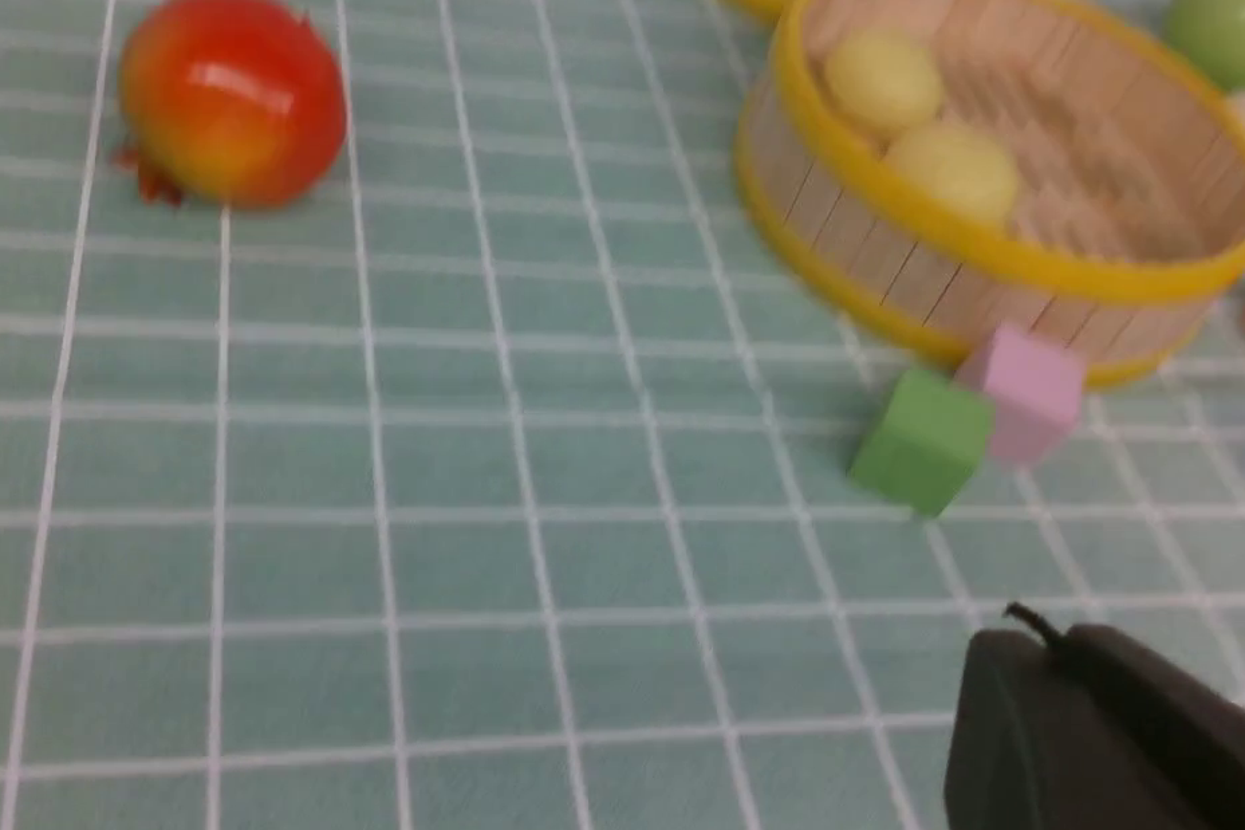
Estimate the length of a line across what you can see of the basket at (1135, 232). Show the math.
Physical size ≈ 19.4 cm
Edges: (769, 61), (1226, 289)
Size in pixels = √((1226 − 769)² + (289 − 61)²) = 511 px
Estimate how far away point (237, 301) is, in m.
0.413
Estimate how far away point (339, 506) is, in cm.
36.8
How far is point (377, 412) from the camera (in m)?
0.395
